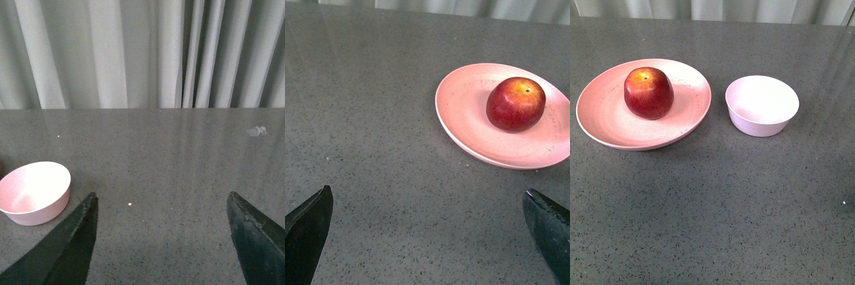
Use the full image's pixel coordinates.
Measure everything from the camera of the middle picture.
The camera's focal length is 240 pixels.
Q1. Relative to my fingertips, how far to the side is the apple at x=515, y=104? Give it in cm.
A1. Right by 14.4 cm

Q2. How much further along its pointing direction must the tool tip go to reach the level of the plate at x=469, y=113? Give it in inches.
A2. 11.1 in

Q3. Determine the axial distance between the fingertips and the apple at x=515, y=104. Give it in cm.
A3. 23.0 cm

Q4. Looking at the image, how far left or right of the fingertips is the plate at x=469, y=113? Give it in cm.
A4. Right by 9.9 cm

